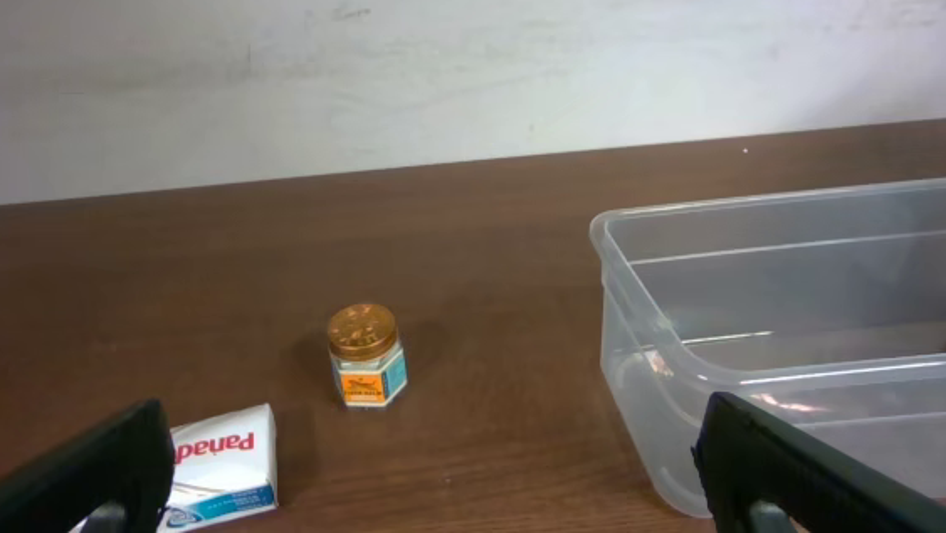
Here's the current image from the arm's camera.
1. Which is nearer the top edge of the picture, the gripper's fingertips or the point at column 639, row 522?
the gripper's fingertips
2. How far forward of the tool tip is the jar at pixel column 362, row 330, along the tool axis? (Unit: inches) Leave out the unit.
6.8
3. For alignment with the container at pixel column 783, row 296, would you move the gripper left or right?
right
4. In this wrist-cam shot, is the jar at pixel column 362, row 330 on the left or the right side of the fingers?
left
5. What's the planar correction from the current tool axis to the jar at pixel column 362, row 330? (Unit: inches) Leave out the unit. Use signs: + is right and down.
(-1.7, 4.2)
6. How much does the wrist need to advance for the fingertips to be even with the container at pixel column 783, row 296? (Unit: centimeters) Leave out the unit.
20.4
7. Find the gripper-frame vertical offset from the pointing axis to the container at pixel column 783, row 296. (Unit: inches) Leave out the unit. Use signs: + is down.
4.2
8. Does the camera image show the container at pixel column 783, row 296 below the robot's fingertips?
no
